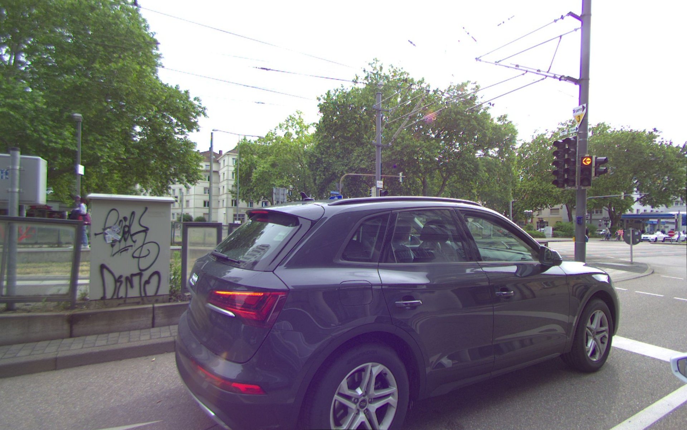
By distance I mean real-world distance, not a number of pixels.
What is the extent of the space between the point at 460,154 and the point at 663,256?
2270 centimetres

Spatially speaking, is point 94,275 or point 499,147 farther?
point 499,147

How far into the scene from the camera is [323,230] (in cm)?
223

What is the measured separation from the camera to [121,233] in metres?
4.08

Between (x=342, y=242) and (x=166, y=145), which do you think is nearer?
(x=342, y=242)

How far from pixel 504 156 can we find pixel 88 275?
44848mm

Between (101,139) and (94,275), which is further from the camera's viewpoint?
(101,139)

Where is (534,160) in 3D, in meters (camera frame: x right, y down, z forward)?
(39.35, -11.46, 73.45)

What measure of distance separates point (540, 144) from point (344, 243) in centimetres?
7919

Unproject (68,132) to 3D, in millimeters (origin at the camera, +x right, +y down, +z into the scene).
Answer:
(-18581, -5467, 23564)

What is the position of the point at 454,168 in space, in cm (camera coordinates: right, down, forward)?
(1340, -585, 4355)

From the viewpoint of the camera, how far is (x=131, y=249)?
408 centimetres

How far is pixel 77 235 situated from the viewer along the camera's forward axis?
3.92 meters

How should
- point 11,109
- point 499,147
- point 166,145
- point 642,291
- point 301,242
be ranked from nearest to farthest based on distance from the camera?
point 301,242 → point 642,291 → point 11,109 → point 166,145 → point 499,147

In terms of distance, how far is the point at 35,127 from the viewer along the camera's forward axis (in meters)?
21.2

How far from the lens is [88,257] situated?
3.89 m

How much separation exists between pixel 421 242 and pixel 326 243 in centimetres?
120

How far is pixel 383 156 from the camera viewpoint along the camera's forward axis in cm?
3704

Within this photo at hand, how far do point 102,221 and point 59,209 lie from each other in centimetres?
6293

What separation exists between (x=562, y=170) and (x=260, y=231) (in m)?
9.72

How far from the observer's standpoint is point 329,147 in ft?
172

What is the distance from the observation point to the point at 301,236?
219 cm

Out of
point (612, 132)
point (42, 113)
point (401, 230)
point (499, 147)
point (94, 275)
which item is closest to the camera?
point (401, 230)
